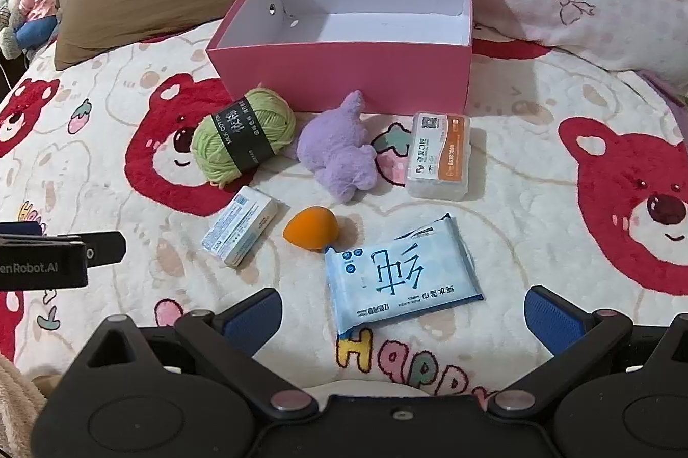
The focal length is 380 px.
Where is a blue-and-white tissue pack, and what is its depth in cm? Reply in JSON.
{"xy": [420, 272], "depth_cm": 31.0}
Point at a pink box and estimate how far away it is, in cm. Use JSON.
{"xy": [318, 28], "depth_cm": 50.0}
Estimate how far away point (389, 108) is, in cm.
41.1
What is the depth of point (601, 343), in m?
0.07
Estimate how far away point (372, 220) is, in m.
0.36
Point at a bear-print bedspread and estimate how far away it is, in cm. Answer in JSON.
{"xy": [589, 200], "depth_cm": 35.1}
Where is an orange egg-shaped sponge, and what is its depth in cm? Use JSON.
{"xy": [312, 230], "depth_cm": 32.7}
